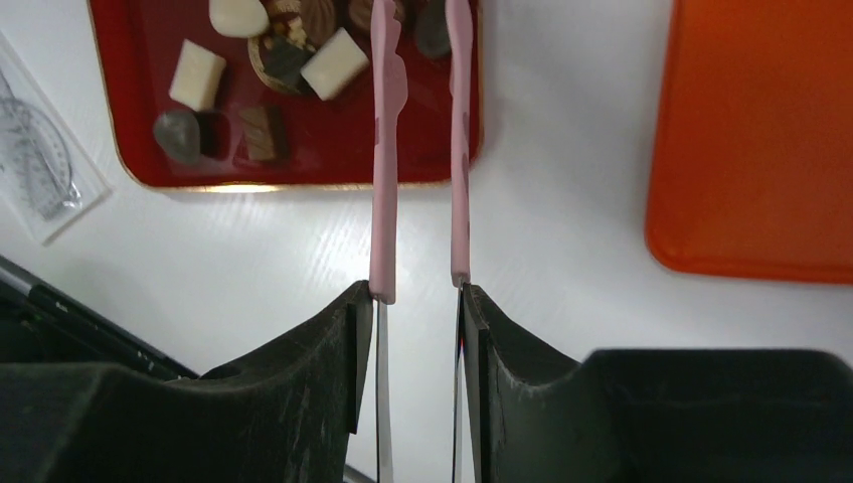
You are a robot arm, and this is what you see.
To push the tray near (143, 27) off the farther of the photo's left and right edges, which side of it do I poke, left or right?
a) right
b) left
Answer:
b
Nudging the tray near (143, 27) so it sits further from the image's vertical centre line means moving it which way, right or left?
a) right
b) left
Answer:
b
